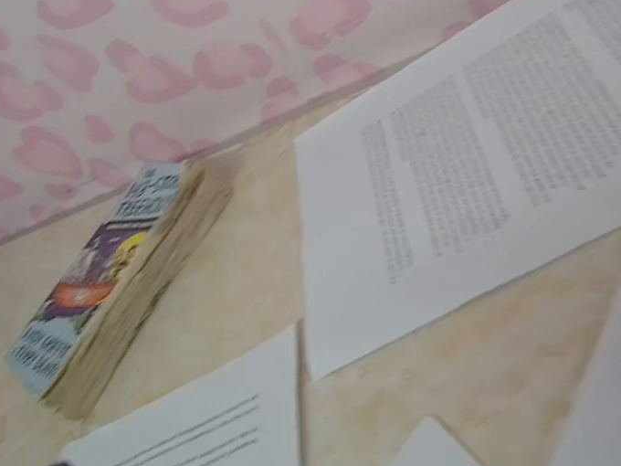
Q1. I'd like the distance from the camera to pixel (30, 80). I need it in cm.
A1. 61 centimetres

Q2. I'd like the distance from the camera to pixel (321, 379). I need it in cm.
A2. 37 centimetres

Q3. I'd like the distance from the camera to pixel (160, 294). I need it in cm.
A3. 51 centimetres

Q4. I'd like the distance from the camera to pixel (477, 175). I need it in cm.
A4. 38 centimetres

